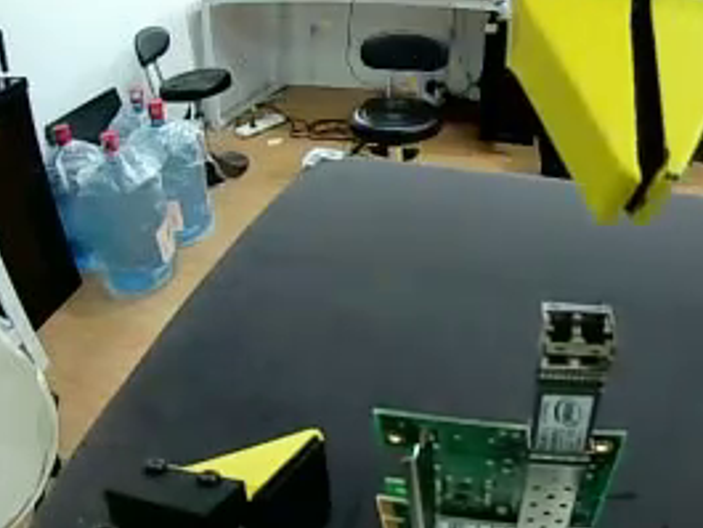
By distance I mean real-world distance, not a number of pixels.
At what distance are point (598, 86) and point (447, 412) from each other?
0.273 m

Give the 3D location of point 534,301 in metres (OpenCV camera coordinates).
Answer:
(0.135, 0.028, 0.398)

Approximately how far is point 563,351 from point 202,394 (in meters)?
0.288

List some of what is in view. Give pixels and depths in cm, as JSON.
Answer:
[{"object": "optical module", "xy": [571, 356], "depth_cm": 11.4}, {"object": "green network card", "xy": [497, 502], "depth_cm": 15.4}]

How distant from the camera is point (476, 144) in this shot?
2.461 metres

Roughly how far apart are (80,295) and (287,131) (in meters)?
1.425

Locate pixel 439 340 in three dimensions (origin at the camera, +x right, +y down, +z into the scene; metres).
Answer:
(0.058, 0.052, 0.375)

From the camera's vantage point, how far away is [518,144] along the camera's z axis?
8.000 ft

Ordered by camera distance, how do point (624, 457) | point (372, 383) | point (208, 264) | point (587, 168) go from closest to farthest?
1. point (587, 168)
2. point (624, 457)
3. point (372, 383)
4. point (208, 264)

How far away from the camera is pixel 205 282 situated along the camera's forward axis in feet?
1.484

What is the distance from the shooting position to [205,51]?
266.3cm

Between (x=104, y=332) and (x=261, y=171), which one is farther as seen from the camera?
(x=261, y=171)

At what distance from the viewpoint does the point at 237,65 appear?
2931 millimetres

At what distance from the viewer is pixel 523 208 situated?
510mm

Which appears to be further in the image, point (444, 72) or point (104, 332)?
point (444, 72)

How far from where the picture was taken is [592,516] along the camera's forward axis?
0.143 meters

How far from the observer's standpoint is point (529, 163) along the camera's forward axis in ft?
7.457

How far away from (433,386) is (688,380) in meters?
0.168
